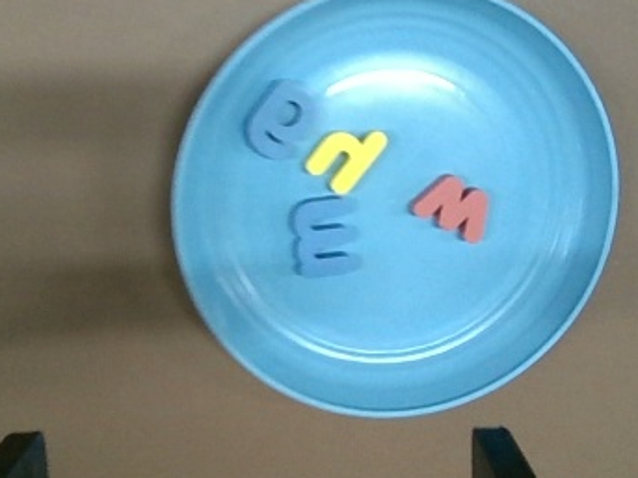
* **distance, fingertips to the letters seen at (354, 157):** 173 mm
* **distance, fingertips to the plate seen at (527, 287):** 212 mm
